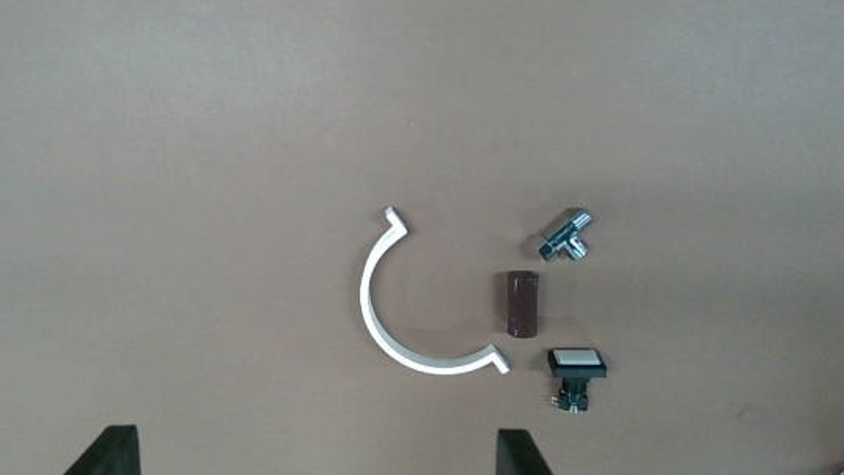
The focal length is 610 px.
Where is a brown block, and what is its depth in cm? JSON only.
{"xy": [522, 304], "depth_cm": 58.6}
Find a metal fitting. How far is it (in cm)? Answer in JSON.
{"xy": [568, 233], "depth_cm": 57.5}
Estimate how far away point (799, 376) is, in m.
0.597
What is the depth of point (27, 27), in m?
0.605
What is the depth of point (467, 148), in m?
0.586
